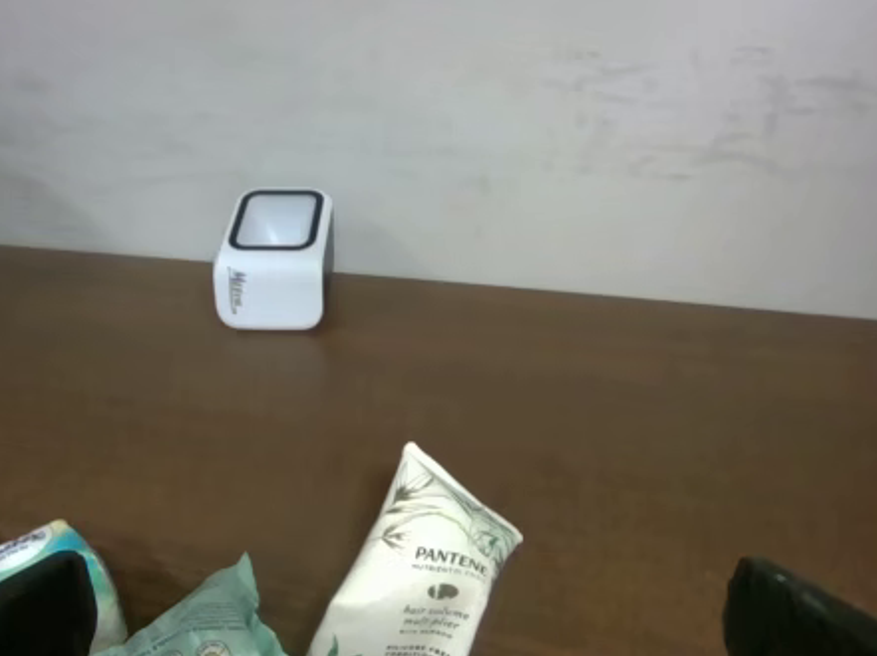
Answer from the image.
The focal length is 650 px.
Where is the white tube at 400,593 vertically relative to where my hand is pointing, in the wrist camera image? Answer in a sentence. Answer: The white tube at 400,593 is 5.1 inches down.
